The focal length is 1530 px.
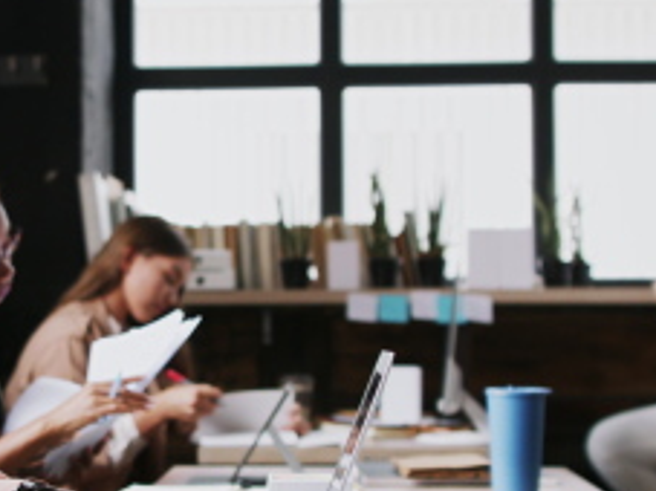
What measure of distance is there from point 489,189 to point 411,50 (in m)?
0.55

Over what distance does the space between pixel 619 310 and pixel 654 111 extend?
854 millimetres

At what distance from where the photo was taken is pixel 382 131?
5.23 meters

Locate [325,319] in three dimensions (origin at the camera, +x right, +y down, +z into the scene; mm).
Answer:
(-10, 229, 4791)

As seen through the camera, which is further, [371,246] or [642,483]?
[371,246]

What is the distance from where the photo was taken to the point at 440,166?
5146 millimetres

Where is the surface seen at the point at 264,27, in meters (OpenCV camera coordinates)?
(-0.22, -0.75, 5.32)

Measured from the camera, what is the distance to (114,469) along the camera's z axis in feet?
9.45

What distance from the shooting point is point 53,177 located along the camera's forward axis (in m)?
4.58

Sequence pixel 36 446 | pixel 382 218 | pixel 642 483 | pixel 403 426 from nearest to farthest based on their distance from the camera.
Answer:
pixel 36 446
pixel 403 426
pixel 642 483
pixel 382 218

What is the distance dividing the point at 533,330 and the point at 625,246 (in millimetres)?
610

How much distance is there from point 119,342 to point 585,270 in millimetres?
2706

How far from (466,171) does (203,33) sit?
1.02 metres

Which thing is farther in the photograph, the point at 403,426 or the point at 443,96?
the point at 443,96

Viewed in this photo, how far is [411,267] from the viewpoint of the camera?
4722 millimetres

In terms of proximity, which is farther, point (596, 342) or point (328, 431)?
point (596, 342)

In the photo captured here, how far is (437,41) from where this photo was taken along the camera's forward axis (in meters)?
5.31

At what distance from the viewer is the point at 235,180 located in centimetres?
525

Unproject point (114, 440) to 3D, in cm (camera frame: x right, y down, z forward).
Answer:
(-40, 37, 286)

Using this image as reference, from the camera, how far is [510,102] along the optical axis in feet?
17.3

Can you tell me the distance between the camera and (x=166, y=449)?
144 inches

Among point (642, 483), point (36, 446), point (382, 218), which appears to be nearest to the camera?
point (36, 446)

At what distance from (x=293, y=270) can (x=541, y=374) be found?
2.69 ft
